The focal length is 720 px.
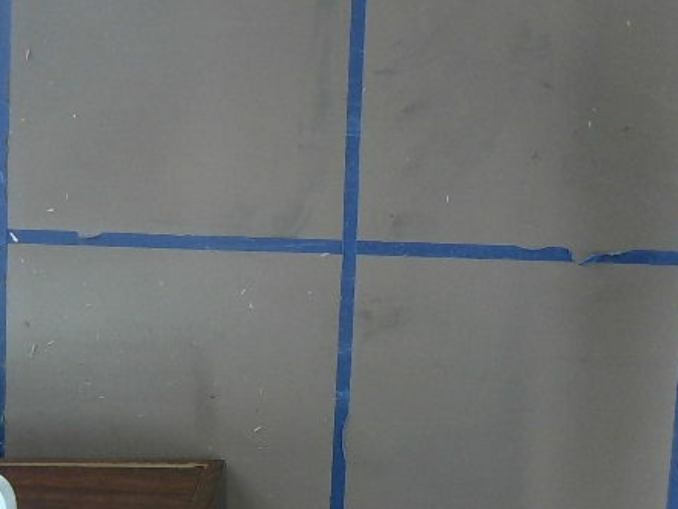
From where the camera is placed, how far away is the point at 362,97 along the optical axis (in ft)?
1.633

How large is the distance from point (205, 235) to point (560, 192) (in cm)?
24.6

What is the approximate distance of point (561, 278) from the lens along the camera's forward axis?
1.674ft

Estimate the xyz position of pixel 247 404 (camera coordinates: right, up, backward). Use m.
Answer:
(-0.065, -0.106, -0.499)

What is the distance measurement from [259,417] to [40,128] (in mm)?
252

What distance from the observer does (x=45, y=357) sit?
19.27 inches

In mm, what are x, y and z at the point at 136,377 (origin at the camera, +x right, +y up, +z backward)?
(-143, -87, -494)

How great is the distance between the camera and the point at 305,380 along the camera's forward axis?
1.644 ft

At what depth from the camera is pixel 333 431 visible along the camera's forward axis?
0.504 meters

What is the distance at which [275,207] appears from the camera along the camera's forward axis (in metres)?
0.496

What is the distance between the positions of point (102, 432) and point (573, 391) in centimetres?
33.5

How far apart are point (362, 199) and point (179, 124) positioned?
13.6 centimetres

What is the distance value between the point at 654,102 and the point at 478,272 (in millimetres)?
164

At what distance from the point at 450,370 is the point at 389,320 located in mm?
57

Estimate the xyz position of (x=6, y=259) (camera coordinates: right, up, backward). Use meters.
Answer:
(-0.232, -0.003, -0.486)

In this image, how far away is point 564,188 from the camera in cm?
50.8

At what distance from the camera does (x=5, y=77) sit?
1.582 feet

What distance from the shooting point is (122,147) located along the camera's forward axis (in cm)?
48.9
